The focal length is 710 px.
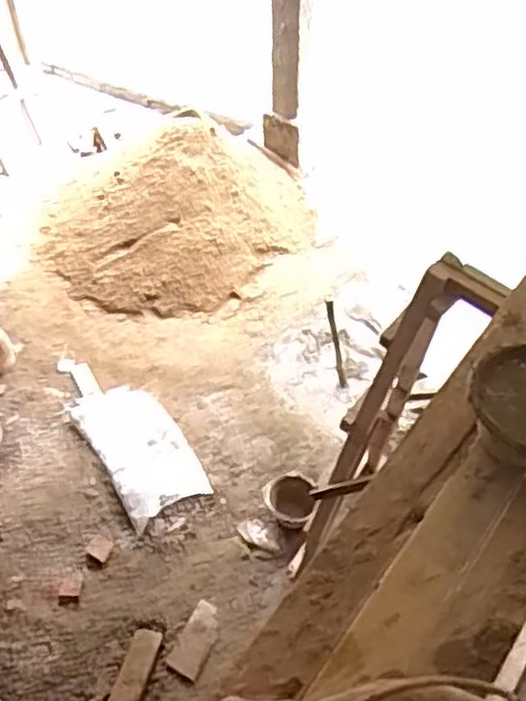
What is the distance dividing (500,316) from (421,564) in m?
0.676

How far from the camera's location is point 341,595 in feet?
4.397

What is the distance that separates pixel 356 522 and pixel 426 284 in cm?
75.4

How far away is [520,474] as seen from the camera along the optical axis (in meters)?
1.460

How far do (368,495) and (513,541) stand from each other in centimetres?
27.6

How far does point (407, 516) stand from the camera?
4.709 feet

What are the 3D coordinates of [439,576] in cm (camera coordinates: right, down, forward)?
(32.1, 41.2, 135.8)

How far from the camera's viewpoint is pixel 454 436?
59.52 inches

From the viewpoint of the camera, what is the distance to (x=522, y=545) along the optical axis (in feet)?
4.513

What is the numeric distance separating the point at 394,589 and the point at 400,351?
2.990ft

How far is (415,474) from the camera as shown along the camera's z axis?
1477 mm

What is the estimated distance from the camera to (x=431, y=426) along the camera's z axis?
153.0cm

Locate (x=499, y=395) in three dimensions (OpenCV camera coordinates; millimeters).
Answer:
(456, 85, 1408)

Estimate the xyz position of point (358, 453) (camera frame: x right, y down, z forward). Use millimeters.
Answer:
(326, 350, 2497)

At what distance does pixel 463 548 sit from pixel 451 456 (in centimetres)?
18.8

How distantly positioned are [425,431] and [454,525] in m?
0.201

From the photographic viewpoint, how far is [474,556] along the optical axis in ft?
4.519

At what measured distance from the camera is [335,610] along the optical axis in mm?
1329
